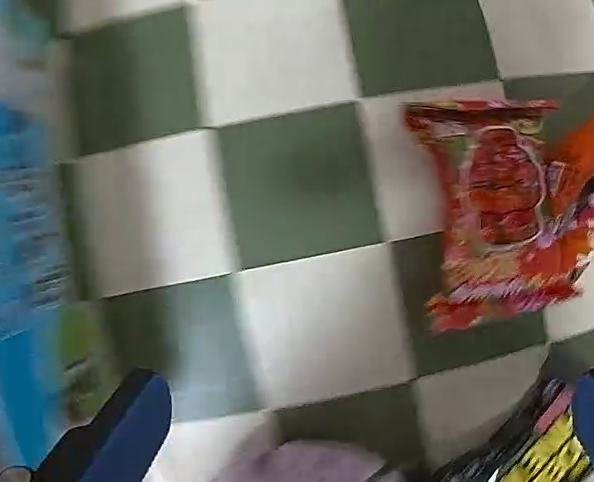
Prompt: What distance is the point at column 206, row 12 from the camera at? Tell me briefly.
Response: That's 25.8 cm.

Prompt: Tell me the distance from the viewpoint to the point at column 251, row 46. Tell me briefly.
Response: 25.7 cm from the camera.

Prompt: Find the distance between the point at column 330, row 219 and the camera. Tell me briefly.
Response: Looks like 25.8 cm.

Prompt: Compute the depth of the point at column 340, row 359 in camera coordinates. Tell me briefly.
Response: Approximately 25.9 cm.

